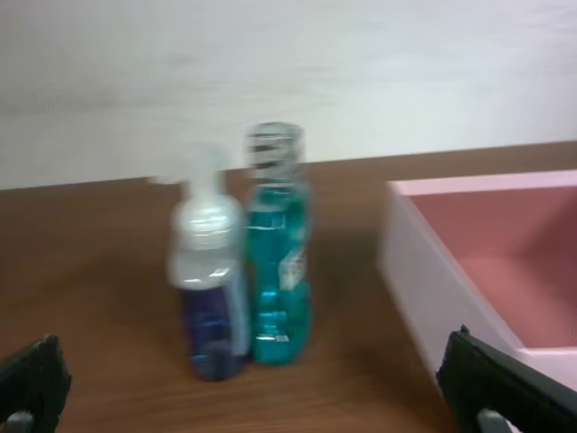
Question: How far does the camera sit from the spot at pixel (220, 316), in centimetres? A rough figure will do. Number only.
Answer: 25

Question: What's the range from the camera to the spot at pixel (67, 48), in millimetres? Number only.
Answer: 503

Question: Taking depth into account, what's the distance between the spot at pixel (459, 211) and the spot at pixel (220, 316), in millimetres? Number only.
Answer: 247

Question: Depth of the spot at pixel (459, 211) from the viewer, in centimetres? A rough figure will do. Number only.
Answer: 37

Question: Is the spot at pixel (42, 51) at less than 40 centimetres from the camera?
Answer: No

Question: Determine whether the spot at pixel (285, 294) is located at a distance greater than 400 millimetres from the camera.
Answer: No

